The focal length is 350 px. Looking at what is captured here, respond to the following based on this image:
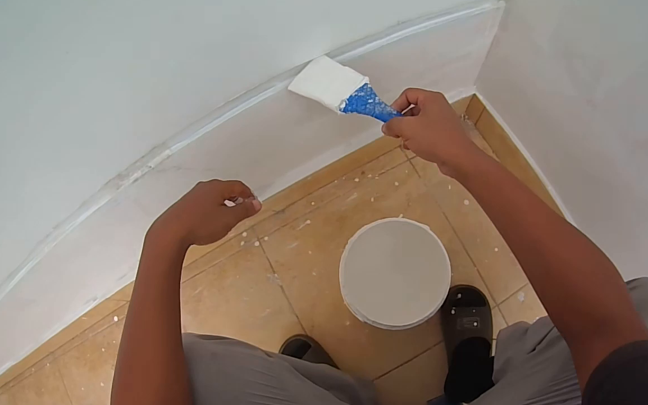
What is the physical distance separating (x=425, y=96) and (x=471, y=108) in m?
0.495

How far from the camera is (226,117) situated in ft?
1.530

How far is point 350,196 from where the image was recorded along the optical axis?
0.799 m

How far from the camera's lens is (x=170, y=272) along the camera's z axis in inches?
12.25

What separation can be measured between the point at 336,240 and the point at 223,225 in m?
0.433

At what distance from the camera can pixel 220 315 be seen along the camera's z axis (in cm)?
74.6

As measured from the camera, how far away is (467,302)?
656 millimetres

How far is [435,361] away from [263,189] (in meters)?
0.508

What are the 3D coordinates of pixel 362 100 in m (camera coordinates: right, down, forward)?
(0.047, -0.130, 0.425)

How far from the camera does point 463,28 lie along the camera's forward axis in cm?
51.9

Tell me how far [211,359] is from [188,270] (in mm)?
482

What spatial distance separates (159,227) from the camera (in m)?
0.328

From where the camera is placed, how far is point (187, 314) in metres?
0.756

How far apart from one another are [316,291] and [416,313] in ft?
0.732

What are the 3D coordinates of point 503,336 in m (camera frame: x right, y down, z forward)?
(0.311, 0.231, 0.513)

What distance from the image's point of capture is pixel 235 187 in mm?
412

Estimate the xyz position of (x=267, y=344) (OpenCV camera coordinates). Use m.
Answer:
(-0.128, 0.310, 0.714)
